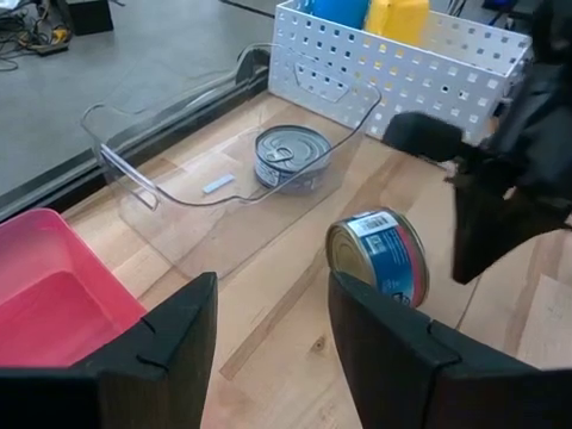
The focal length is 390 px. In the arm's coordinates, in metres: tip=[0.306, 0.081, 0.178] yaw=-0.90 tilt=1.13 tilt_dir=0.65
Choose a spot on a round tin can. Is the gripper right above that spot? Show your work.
Round tin can: at (373, 244)
Going straight down, the gripper lands: below the picture
Error right in the picture ≈ 0.089 m
Error up in the picture ≈ 0.116 m
Picture right, in the arm's axes = (cos(yaw), sin(yaw)) = (cos(-0.90), sin(-0.90)) = (0.622, -0.783)
Picture up, in the arm's axes = (-sin(yaw), cos(yaw)) = (0.783, 0.622)
Move = error right × picture right + error up × picture up = 0.089 × (0.622, -0.783) + 0.116 × (0.783, 0.622) = (0.146, 0.002) m
New position = tip + move = (0.306, 0.081) + (0.146, 0.002) = (0.452, 0.083) m
Length of the move = √(0.146² + 0.002²) = 0.146 m
Lined up (within 0.02 m)? 0.146 ≥ 0.02, so no
